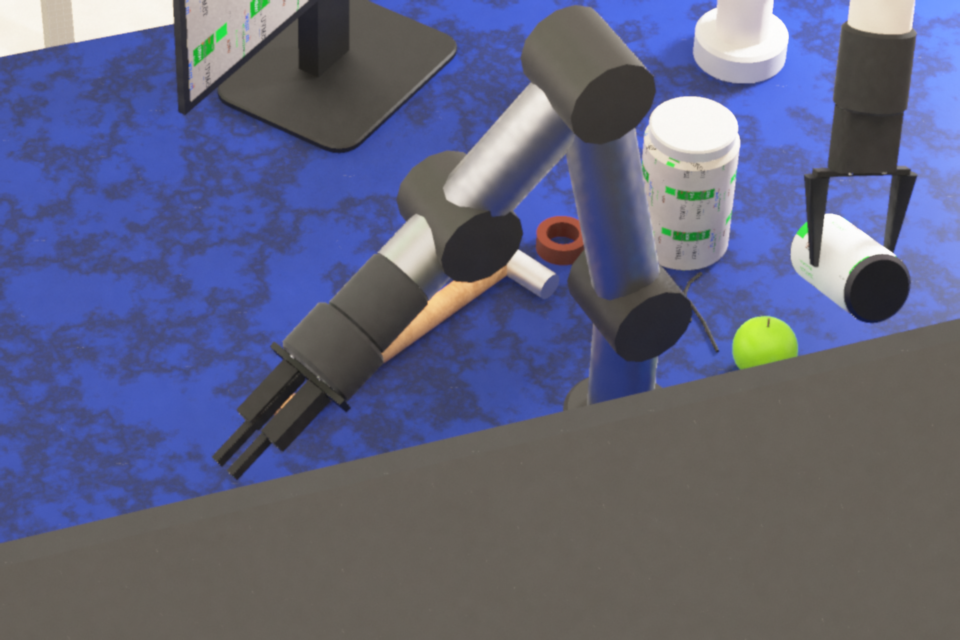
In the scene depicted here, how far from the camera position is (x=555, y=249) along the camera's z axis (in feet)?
9.241

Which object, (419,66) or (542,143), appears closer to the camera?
(542,143)

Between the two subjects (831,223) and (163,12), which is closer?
(831,223)

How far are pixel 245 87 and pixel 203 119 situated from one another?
0.058 m

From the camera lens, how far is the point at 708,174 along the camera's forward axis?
274.0cm

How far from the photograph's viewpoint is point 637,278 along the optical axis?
8.168ft

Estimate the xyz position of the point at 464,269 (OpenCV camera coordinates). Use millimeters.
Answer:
(-13, -42, 2460)

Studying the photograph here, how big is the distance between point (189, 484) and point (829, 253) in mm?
610

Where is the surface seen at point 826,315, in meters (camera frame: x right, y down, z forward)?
(0.328, -0.004, 2.789)

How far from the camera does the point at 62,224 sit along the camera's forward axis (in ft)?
9.351

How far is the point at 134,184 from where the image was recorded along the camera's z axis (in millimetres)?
2896

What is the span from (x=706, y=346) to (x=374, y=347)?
0.437m

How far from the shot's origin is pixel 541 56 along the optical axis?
2.331 metres

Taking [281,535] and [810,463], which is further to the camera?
[810,463]

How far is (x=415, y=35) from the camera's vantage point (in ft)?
10.053

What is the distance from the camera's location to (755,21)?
300.5cm

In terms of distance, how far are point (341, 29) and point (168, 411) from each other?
528 millimetres
